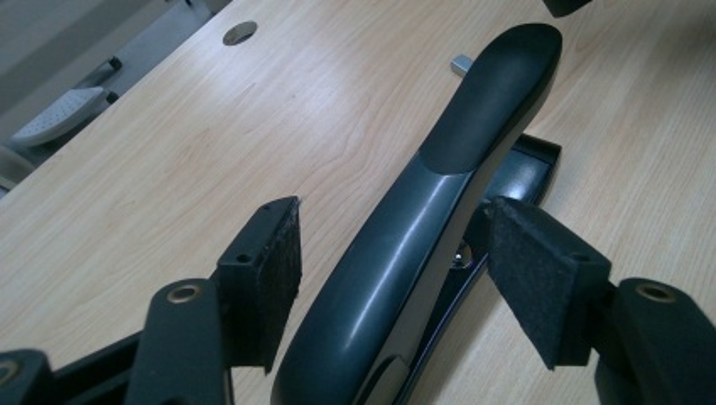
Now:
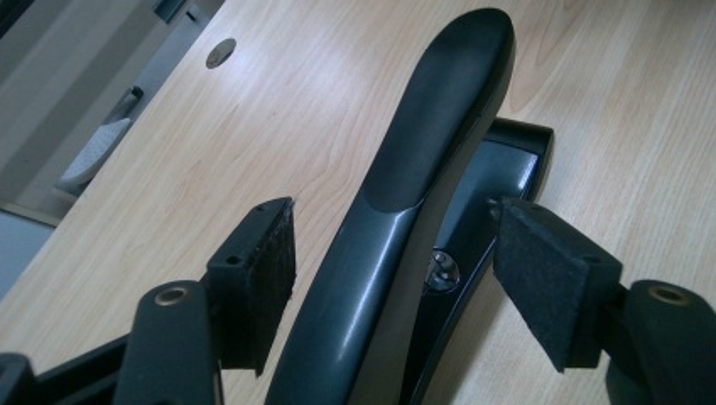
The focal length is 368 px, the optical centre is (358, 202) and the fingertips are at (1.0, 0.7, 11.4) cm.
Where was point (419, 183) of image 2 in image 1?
[476, 151]
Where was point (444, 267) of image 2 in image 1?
[460, 251]
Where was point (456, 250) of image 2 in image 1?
[471, 237]
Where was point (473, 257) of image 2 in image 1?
[480, 248]
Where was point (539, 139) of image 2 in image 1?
[551, 152]
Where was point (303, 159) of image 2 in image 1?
[320, 141]
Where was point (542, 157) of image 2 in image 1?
[552, 167]
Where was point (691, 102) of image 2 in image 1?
[676, 140]
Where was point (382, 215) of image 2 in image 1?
[437, 176]
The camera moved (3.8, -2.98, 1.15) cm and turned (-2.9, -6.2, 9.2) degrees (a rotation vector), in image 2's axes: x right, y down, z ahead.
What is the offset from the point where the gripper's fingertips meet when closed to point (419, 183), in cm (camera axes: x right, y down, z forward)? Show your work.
Match in image 1: (476, 151)
Lens distortion: small
Corrected for the turn = (476, 151) rotated by (2.9, 6.2, -9.2) degrees = (511, 107)
Shift in x = 511 - 419 = 92 px
Pixels from centre = 511 - 358 = 153 px
Depth = (focal length * move right - pixels from centre * move ahead) / shift = (368 * 3.8 - 153 * 1.15) / 92 = (1398.4 - 175.95) / 92 = 1222.45 / 92 = 13.3 cm
Right of the camera = (x - centre x) * depth / focal length = (419 - 358) * 13.3 / 368 = 2.2 cm
Down from the camera = (y - centre y) * depth / focal length = (183 - 202) * 13.3 / 368 = -0.7 cm
From the fingertips = (right, down, depth) - fingertips = (2.2, -0.7, 13.3) - (1.0, 0.7, 11.4) = (1.2, -1.4, 1.9) cm
Is that point where the fingertips would close? no
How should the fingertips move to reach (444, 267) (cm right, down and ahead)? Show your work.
Match in image 1: (460, 251)
Lens distortion: small
Corrected for the turn = (460, 251) rotated by (2.9, 6.2, -9.2) degrees = (509, 213)
Shift in x = 509 - 444 = 65 px
Pixels from centre = 509 - 358 = 151 px
Depth = (focal length * move right - pixels from centre * move ahead) / shift = (368 * 3.8 - 151 * 1.15) / 65 = (1398.4 - 173.65) / 65 = 1224.75 / 65 = 18.8 cm
Right of the camera = (x - centre x) * depth / focal length = (444 - 358) * 18.8 / 368 = 4.4 cm
Down from the camera = (y - centre y) * depth / focal length = (267 - 202) * 18.8 / 368 = 3.3 cm
From the fingertips = (right, down, depth) - fingertips = (4.4, 3.3, 18.8) - (1.0, 0.7, 11.4) = (3.4, 2.6, 7.4) cm
Is that point where the fingertips would close? no
